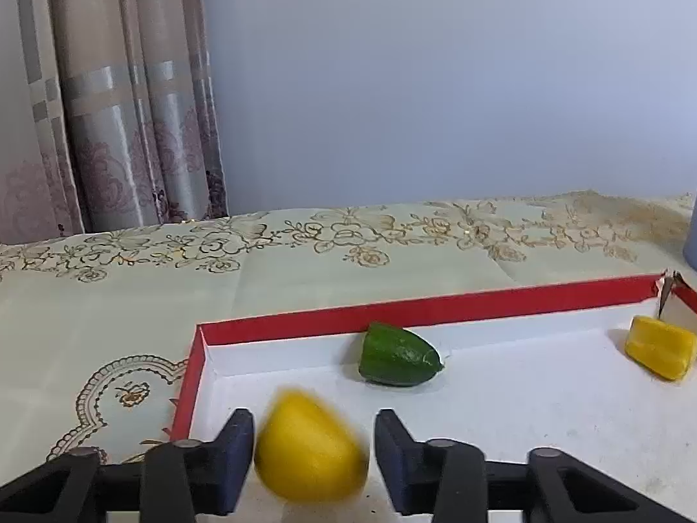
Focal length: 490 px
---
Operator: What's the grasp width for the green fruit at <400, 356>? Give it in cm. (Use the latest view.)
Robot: 3.0 centimeters.
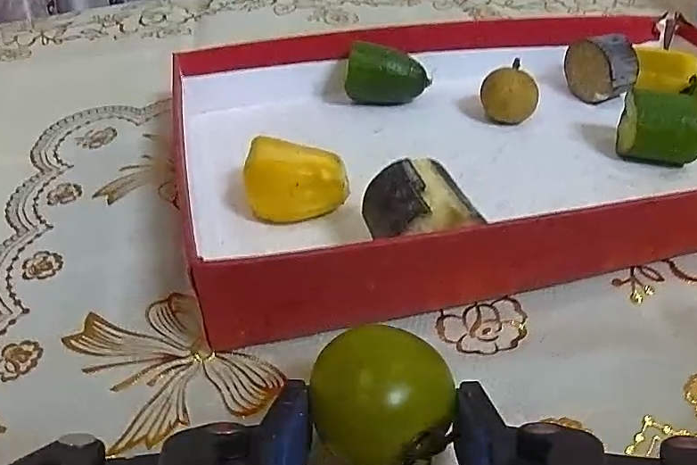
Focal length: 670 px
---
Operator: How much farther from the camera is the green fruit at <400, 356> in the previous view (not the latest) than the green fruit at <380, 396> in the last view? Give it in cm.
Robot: 10.0 centimeters.
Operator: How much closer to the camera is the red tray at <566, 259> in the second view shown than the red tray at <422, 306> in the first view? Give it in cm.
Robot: 5.0 centimeters.
